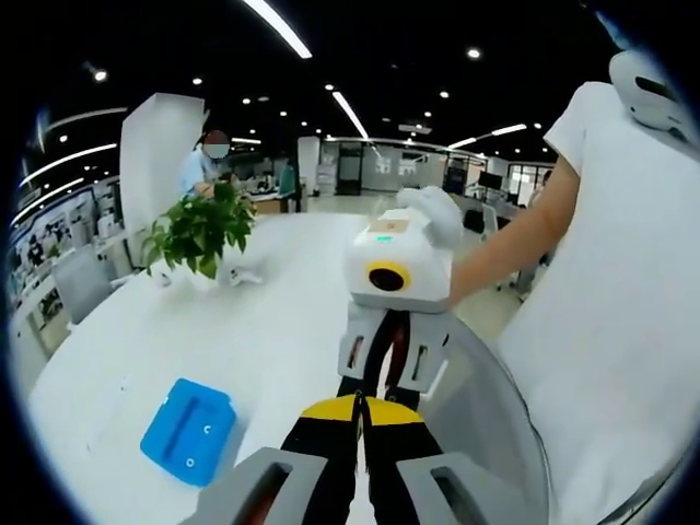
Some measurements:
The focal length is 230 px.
the spot at pixel (363, 257) depth (from camera):
13 centimetres.
less depth (the spot at pixel (294, 234) vs the spot at pixel (428, 119)):
The spot at pixel (294, 234).
which farther the spot at pixel (397, 298) or the spot at pixel (405, 130):
The spot at pixel (405, 130).
depth reading for the spot at pixel (431, 194):
14 centimetres.
the spot at pixel (363, 257) distance from the spot at pixel (431, 194):
6 centimetres.
the spot at pixel (245, 102) distance from viewpoint:
306 centimetres.
Euclidean the spot at pixel (405, 130)–the spot at pixel (397, 298):
687 centimetres.
